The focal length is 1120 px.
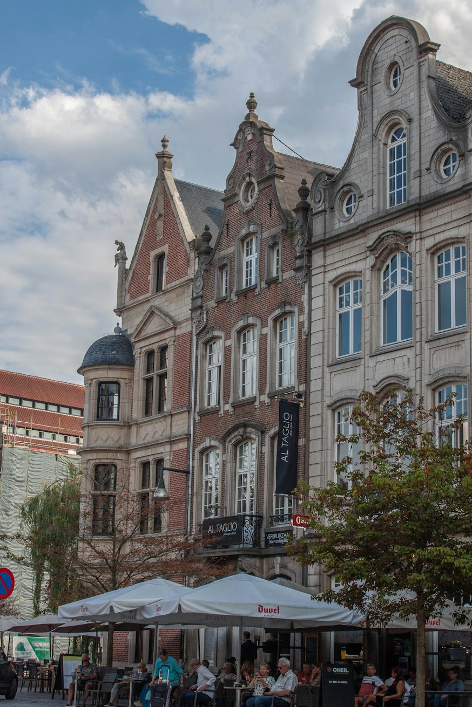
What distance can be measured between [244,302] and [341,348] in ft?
17.4

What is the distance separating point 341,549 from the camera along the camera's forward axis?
1835 cm

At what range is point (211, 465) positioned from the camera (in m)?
35.6

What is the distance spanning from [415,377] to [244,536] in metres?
7.74

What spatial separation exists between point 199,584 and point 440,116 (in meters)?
15.7

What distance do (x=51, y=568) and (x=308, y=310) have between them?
13.1 metres

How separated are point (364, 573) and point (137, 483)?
73.3ft

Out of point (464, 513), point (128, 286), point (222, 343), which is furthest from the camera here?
point (128, 286)

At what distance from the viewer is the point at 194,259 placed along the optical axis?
3837 centimetres

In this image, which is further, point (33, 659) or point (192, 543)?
point (33, 659)

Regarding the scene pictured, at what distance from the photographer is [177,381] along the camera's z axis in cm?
3800

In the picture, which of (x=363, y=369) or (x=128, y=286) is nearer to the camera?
(x=363, y=369)

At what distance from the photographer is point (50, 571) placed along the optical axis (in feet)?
111

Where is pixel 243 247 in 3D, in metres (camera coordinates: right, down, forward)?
(0.23, -3.39, 35.73)

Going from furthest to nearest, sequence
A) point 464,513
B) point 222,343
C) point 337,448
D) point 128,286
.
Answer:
point 128,286, point 222,343, point 337,448, point 464,513

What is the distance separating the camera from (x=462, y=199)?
87.7ft

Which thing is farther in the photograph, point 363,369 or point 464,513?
point 363,369

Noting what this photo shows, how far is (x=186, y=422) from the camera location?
37.0 m

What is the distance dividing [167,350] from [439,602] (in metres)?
22.5

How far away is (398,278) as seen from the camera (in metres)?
28.6

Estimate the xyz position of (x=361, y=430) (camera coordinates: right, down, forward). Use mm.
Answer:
(3232, 1996, 28896)

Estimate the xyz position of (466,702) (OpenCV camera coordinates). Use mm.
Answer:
(4729, 7185, 23008)

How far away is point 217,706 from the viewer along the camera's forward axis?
24764 millimetres
